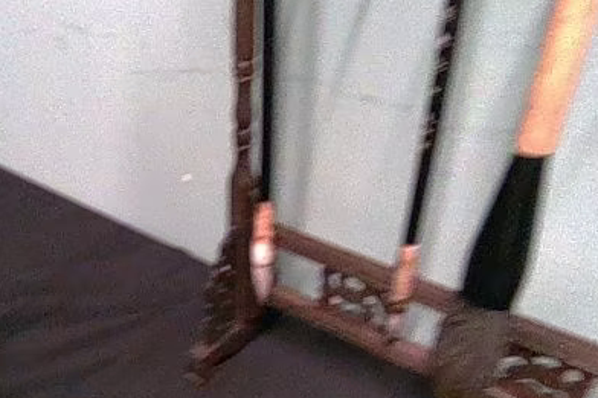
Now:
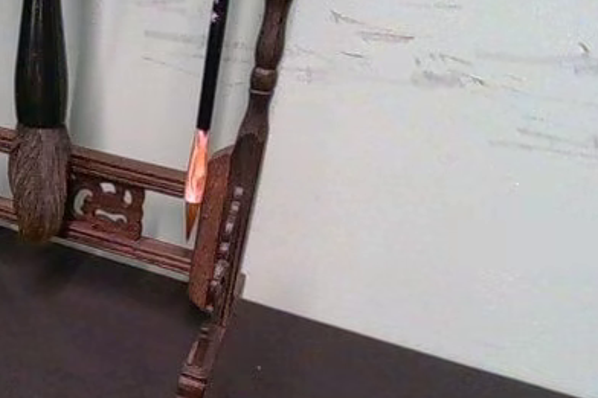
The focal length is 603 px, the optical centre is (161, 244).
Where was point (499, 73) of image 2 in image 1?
out of view
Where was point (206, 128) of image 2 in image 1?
out of view
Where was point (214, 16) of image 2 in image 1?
out of view
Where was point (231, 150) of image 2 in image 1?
out of view
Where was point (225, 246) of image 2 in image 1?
out of view
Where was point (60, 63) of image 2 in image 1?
[531, 248]
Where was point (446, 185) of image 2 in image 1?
out of view
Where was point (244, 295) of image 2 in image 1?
out of view
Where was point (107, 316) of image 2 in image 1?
out of view
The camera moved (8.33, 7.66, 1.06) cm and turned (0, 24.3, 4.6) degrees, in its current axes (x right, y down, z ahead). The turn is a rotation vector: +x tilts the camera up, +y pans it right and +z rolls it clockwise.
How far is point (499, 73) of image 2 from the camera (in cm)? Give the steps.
Match in image 1: out of view, so can't triangulate
Depth ≈ 27.4 cm
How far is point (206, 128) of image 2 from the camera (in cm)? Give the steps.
Match in image 1: out of view, so can't triangulate
Depth ≈ 27.4 cm
